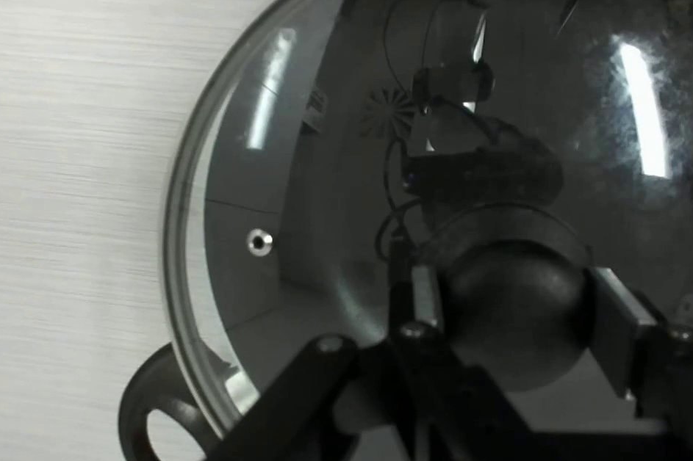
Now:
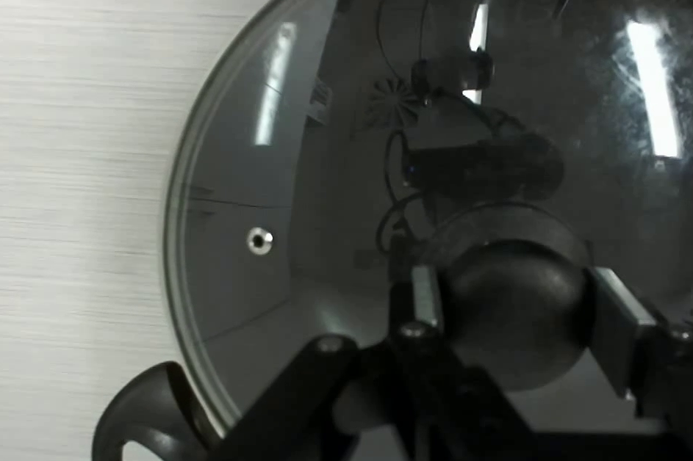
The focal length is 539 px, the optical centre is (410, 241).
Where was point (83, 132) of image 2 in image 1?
[139, 91]
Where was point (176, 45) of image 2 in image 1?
[234, 5]
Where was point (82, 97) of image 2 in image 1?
[139, 55]
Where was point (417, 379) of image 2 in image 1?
on the gripper
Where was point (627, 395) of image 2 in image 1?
on the gripper
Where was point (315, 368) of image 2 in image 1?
on the gripper
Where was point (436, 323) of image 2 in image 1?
on the gripper
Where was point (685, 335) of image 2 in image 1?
on the gripper
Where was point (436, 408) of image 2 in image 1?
on the gripper
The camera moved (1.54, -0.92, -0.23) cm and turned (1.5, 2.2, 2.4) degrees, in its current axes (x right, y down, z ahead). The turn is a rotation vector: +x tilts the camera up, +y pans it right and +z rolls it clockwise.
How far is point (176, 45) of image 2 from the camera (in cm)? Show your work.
Match in image 1: (234, 5)
Lens distortion: small
With the camera's turn undone = (234, 5) rotated by (-1.5, -2.2, -2.4) degrees = (203, 27)
Parallax in x = 203 - 176 = 27 px
Pixels from centre = 203 - 410 = -207 px
Depth = (focal length * move right - pixels from centre * move ahead) / parallax = (539 * 1.54 - (-207) * (-0.23)) / 27 = (830.06 - 47.61) / 27 = 782.45 / 27 = 29.0 cm
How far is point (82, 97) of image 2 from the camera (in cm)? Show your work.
Match in image 1: (139, 55)
Lens distortion: small
With the camera's turn undone = (139, 55) rotated by (-1.5, -2.2, -2.4) degrees = (108, 79)
Parallax in x = 108 - 82 = 26 px
Pixels from centre = 108 - 410 = -302 px
Depth = (focal length * move right - pixels from centre * move ahead) / parallax = (539 * 1.54 - (-302) * (-0.23)) / 26 = (830.06 - 69.46) / 26 = 760.6 / 26 = 29.3 cm
